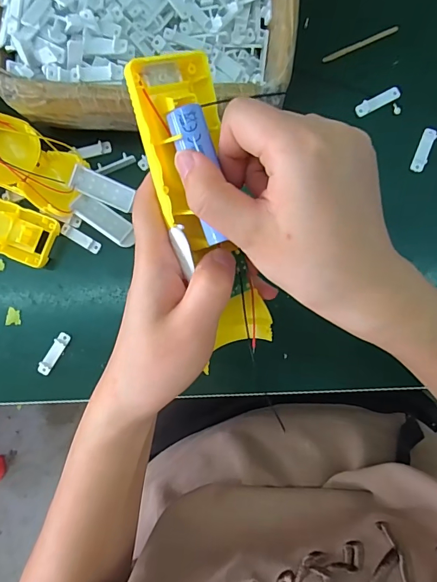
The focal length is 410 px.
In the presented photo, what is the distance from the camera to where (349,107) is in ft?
1.122

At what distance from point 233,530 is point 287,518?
42mm

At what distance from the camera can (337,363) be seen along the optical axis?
1.242 ft

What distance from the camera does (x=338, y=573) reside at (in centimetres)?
22.1

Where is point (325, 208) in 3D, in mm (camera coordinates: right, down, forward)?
(43, -33, 164)

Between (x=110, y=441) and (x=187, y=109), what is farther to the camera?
(x=110, y=441)

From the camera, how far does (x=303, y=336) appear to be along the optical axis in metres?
0.387

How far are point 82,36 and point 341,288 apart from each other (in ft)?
0.816

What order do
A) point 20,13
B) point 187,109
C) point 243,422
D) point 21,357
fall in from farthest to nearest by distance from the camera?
point 243,422 > point 21,357 > point 20,13 > point 187,109

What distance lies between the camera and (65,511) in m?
0.255

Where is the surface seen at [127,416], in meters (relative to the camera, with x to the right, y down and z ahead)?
(-0.049, 0.068, 0.219)

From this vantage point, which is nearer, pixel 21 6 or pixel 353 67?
pixel 21 6

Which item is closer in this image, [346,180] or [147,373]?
[346,180]

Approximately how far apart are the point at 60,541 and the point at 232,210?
24.1cm

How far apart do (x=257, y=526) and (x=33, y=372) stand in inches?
8.34

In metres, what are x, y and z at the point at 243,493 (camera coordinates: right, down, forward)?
(0.020, 0.162, 0.324)

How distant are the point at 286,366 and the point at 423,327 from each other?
0.683 feet

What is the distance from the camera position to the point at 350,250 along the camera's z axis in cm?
17.4

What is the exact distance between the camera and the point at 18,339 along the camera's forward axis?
33.9 centimetres

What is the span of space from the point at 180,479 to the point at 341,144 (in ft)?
1.080

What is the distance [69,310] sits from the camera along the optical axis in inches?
13.45

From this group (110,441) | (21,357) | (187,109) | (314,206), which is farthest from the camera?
(21,357)

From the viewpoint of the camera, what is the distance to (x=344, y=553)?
242 mm
